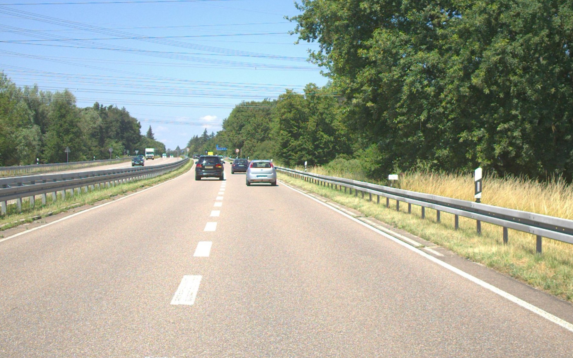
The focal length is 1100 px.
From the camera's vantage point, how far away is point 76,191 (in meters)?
38.4

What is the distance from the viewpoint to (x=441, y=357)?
8484 millimetres

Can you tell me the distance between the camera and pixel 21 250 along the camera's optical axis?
60.3ft

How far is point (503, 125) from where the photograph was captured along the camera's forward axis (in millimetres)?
38409

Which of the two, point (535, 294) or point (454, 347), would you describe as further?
point (535, 294)

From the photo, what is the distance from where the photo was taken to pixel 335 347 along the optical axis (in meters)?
8.91

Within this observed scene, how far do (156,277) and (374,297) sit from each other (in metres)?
3.28

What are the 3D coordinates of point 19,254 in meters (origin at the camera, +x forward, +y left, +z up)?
(17.54, 4.27, -1.19)

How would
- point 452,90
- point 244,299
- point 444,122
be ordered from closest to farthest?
point 244,299, point 444,122, point 452,90

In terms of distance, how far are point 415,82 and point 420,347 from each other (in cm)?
3170

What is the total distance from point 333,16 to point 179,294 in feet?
115

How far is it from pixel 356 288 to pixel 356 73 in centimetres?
3271

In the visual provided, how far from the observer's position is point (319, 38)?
55550 millimetres

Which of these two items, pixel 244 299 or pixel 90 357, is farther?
pixel 244 299

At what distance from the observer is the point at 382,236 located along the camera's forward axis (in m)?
21.7

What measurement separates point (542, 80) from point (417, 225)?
14.2 m

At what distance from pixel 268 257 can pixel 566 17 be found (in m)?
21.3

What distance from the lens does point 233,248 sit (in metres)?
18.7

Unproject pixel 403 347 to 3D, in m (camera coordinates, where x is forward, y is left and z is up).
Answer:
(8.95, -0.96, -1.37)

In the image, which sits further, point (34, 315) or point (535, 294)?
point (535, 294)

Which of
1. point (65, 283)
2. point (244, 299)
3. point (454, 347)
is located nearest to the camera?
point (454, 347)

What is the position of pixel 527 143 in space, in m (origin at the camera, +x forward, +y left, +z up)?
(37.52, -8.21, 1.21)

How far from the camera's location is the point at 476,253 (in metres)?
17.2
